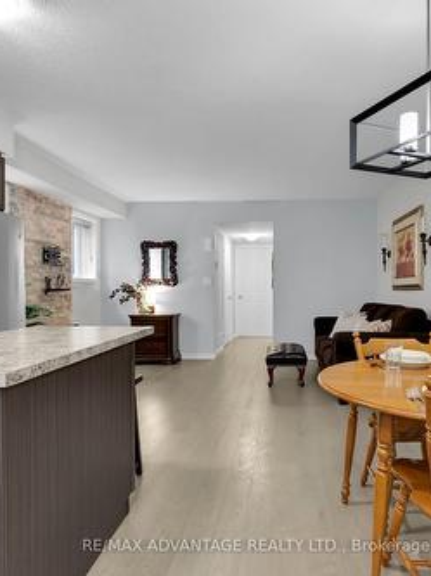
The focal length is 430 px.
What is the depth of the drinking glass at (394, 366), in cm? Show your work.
Opposite edges: (396, 346), (394, 386)
Real size ≈ 18.2 cm
Size in the image = √((396 - 394)² + (386 - 346)²) = 40 px
Distance from the camera = focal length × real size / size in the image = 430 × 18.2 / 40 = 195.7 cm
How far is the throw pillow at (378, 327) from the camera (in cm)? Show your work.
Opposite edges: (367, 326), (391, 326)
Real size ≈ 25.4 cm
Size in the image = 391 - 367 = 24 px
Distance from the camera = focal length × real size / size in the image = 430 × 25.4 / 24 = 455.1 cm
